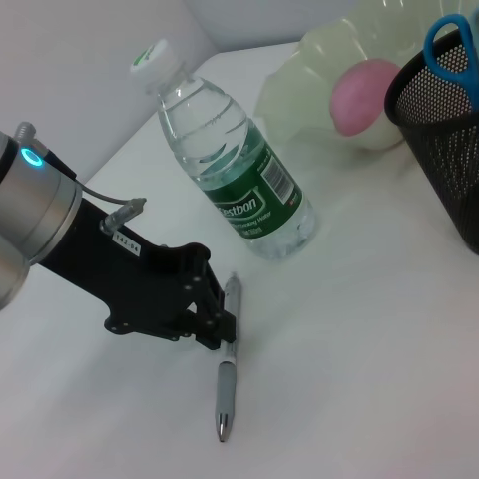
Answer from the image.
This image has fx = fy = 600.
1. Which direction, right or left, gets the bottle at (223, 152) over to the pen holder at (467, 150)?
Right
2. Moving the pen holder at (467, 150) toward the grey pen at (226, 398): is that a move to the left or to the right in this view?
Left
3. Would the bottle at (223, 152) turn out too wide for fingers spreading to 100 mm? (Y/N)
N
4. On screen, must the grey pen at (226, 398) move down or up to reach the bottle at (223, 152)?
Up
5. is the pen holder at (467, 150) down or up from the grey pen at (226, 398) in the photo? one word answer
Up
